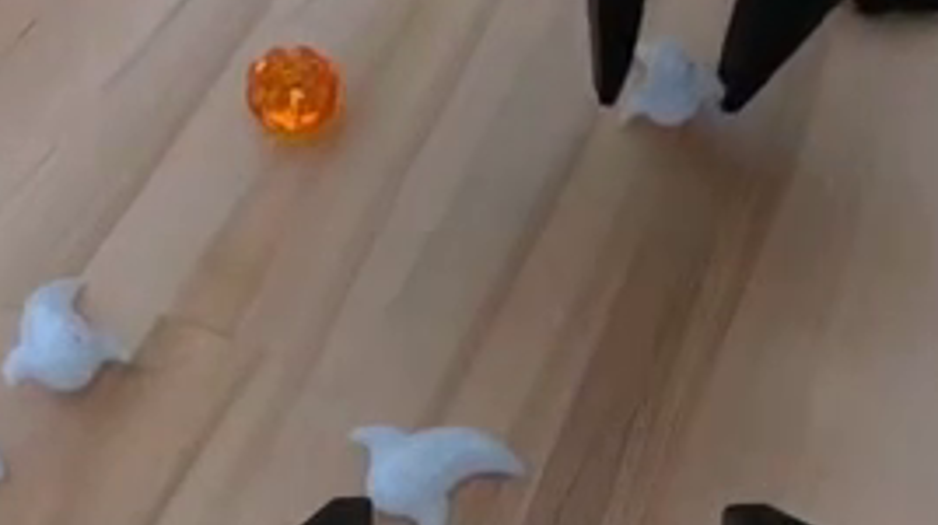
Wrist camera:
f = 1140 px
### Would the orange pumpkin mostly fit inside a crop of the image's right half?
no

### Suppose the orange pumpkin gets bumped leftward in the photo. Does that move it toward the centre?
no

